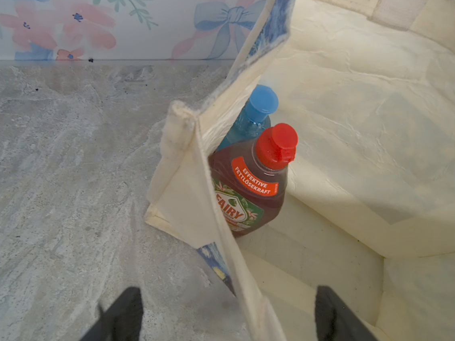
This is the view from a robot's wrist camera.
Measured left/right from the fingertips, the blue bottle at (252, 122) sits 23 millimeters to the right.
In this image, the red cap sits on the gripper's right.
Taken left-right from the claw, the dark red-capped dish soap bottle at (249, 167) is located 17 millimeters to the right.
The remaining forward travel before the fingers are even with the blue bottle at (252, 122) is 190 millimeters.
For the fingertips to be even with the dark red-capped dish soap bottle at (249, 167), the arm must advance 129 millimeters.
